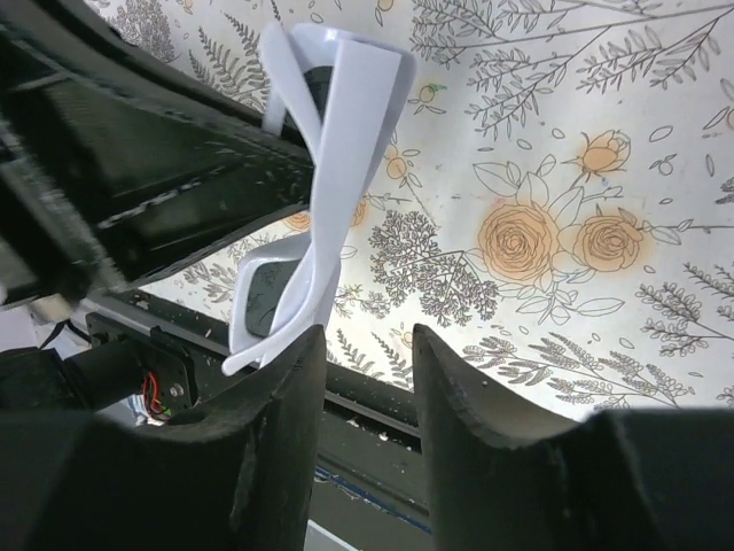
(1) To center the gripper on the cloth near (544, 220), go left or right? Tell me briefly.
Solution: It's right for the cloth near (544, 220).
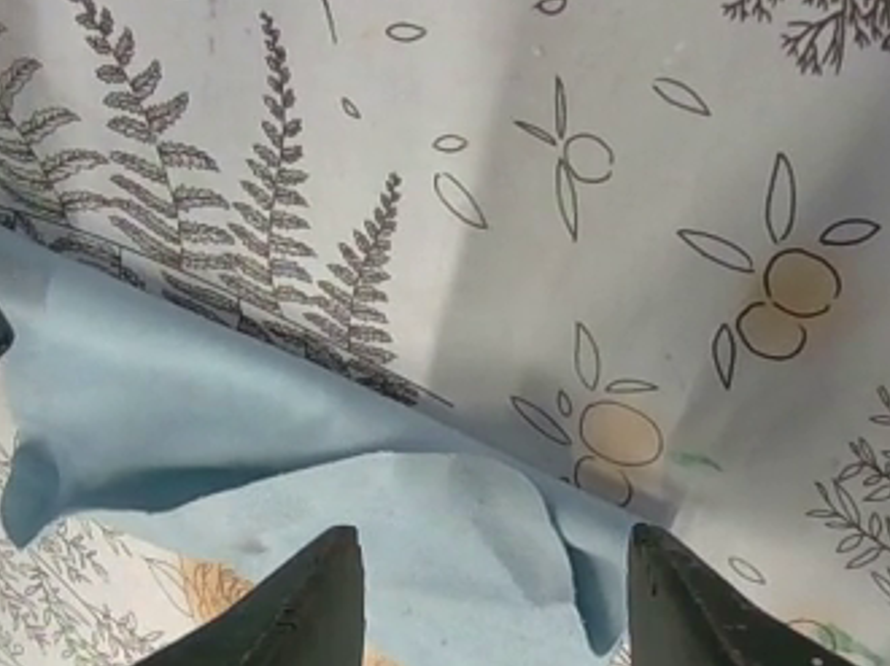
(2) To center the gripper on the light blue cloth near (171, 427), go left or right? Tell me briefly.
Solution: It's left for the light blue cloth near (171, 427).
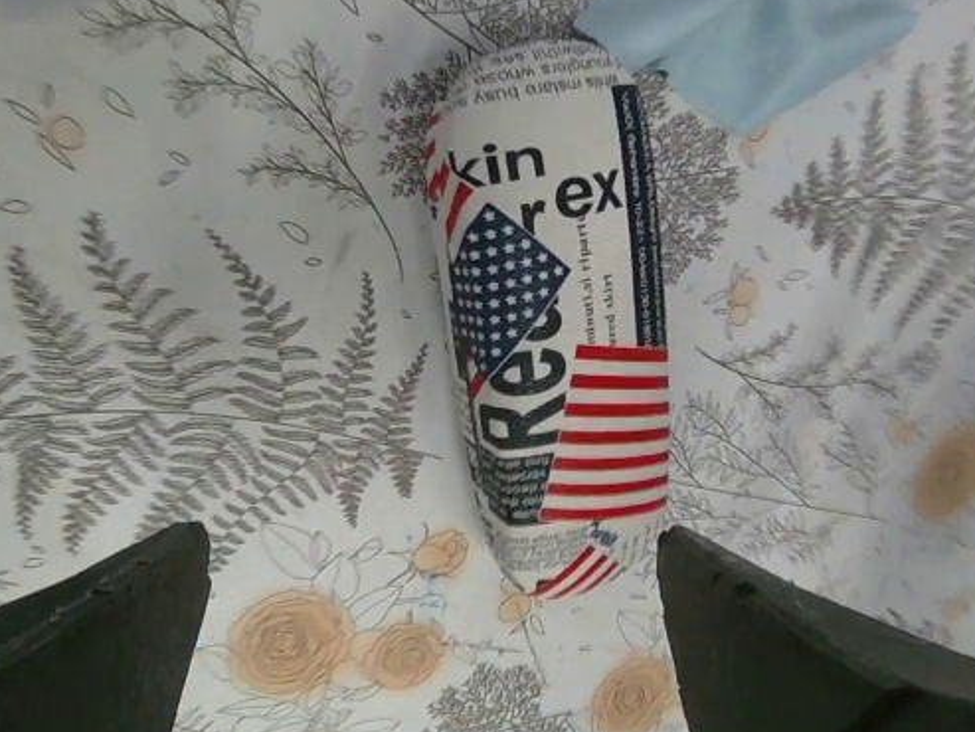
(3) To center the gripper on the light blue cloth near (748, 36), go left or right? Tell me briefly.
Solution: It's right for the light blue cloth near (748, 36).
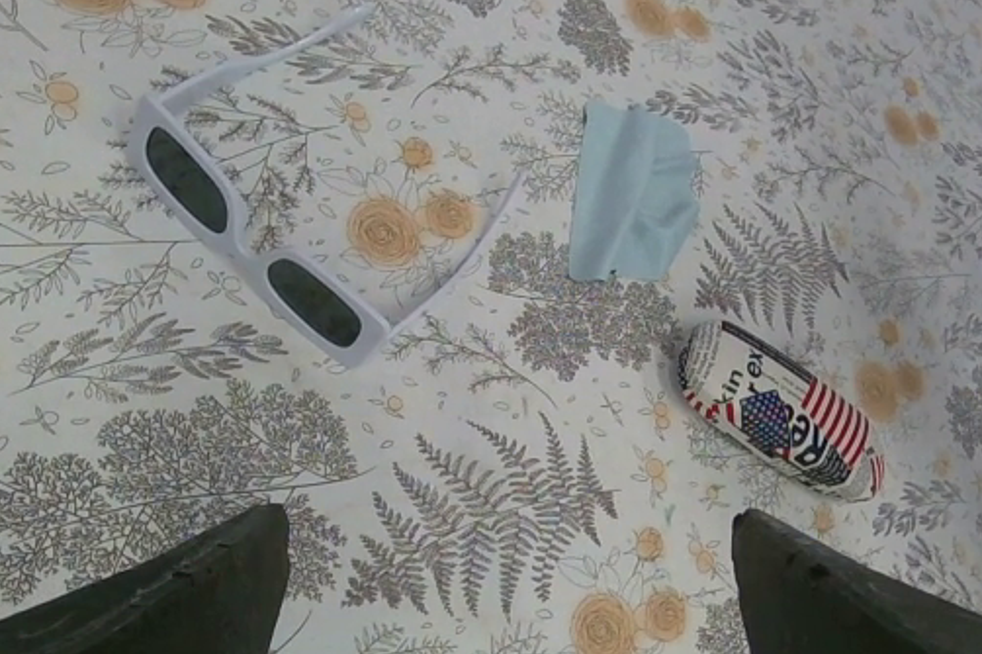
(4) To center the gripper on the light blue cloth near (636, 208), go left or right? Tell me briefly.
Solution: It's right for the light blue cloth near (636, 208).
